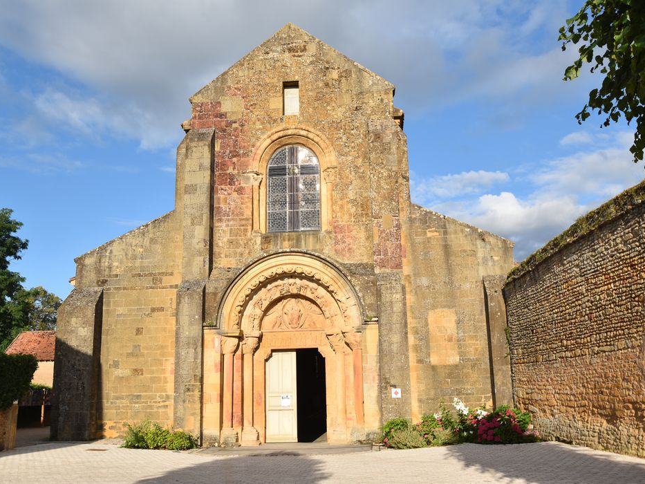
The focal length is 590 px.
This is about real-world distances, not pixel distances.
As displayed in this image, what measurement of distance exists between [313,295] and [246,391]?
9.38 feet

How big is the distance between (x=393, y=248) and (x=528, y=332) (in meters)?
3.61

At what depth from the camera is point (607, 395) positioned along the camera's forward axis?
394 inches

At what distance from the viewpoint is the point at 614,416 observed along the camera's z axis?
980 centimetres

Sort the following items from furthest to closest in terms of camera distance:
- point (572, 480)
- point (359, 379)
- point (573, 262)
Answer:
1. point (359, 379)
2. point (573, 262)
3. point (572, 480)

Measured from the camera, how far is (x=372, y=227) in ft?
49.1

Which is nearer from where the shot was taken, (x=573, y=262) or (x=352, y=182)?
(x=573, y=262)

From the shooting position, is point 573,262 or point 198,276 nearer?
point 573,262

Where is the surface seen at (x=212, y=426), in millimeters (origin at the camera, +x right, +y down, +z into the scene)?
(-2569, 4319, 13772)

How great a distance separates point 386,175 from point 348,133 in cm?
172

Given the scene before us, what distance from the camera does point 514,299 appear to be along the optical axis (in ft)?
45.8

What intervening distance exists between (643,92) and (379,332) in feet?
31.7

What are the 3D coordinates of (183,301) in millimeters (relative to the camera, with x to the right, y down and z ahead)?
(-3376, 1434, 14307)

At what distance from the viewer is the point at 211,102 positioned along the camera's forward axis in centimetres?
1619

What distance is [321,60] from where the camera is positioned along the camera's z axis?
53.3 ft

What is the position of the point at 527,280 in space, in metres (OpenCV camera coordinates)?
(4.58, 0.86, 13.31)

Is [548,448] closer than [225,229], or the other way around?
[548,448]

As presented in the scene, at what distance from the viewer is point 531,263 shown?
13016 mm

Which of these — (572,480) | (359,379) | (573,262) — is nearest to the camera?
(572,480)

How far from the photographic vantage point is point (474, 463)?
10.3m

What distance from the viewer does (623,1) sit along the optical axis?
516 centimetres

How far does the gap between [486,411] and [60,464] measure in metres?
9.25

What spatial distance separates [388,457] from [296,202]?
22.9 ft
